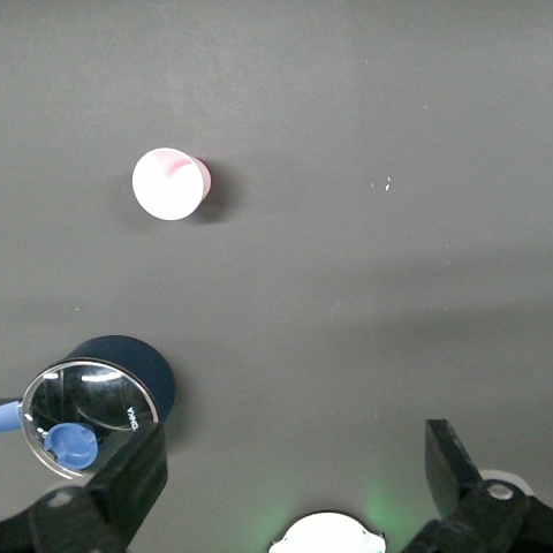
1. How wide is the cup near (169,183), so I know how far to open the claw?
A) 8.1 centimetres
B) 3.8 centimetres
A
